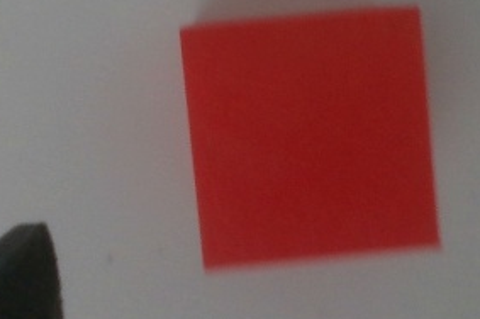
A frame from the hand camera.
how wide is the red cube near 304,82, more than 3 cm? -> Yes.
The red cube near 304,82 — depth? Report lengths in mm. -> 158
